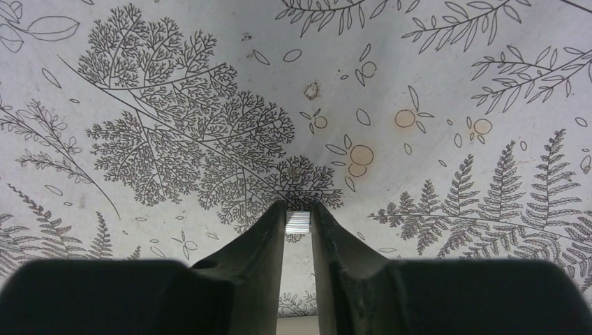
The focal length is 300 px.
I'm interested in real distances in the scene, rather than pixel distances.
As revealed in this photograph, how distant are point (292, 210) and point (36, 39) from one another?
0.417 feet

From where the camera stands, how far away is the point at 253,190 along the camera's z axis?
0.15m

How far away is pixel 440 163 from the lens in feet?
0.45

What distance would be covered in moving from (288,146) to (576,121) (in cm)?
12.3

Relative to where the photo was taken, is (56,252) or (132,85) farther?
(56,252)

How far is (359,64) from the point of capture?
4.64 inches

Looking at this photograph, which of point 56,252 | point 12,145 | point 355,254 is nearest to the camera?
point 355,254

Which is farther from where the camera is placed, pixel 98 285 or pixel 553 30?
pixel 553 30

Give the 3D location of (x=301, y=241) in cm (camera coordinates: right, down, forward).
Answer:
(0.2, 3.8, 16.3)

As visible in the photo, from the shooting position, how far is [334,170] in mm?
141

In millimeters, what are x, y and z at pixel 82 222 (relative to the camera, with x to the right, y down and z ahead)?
(-117, 28, 161)

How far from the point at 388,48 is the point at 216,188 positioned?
98mm

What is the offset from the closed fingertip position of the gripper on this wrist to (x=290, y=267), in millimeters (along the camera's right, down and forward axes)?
(-4, 37, 24)

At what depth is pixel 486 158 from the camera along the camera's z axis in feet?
0.45

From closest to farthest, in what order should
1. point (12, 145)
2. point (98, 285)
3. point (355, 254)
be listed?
point (98, 285) → point (355, 254) → point (12, 145)

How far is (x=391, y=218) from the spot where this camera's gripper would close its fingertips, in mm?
49

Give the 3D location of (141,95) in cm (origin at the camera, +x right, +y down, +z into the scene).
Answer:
(-6.6, -3.2, 12.6)

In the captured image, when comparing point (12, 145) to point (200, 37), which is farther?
point (12, 145)

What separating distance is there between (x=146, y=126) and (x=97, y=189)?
0.05m

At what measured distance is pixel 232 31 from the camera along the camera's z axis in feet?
0.37

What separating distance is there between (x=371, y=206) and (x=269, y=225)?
0.06 m

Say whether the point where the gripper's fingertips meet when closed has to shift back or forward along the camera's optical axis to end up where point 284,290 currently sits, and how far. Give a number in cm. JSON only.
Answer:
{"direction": "forward", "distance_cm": 3.4}

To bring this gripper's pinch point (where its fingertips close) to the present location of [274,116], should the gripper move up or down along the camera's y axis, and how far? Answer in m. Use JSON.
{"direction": "up", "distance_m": 0.042}

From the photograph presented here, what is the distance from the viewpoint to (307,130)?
13.2cm

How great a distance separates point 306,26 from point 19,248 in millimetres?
201

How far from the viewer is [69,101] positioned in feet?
0.42

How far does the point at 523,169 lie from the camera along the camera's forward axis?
13.8cm
